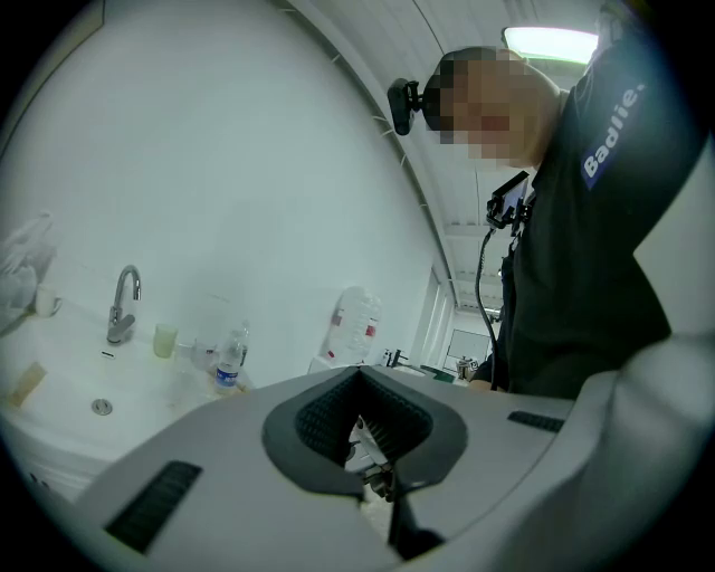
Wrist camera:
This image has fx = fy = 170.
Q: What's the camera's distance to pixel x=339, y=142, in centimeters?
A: It's 88.7 centimeters away.
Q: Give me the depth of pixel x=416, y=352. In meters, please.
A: 2.839 meters from the camera.
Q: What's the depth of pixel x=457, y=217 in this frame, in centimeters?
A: I'd estimate 217.1 centimeters.
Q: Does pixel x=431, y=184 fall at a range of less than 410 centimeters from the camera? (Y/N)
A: Y
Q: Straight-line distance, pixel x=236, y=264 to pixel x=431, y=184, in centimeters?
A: 222.0 centimeters
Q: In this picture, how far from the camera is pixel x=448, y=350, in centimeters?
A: I'd estimate 372.2 centimeters.
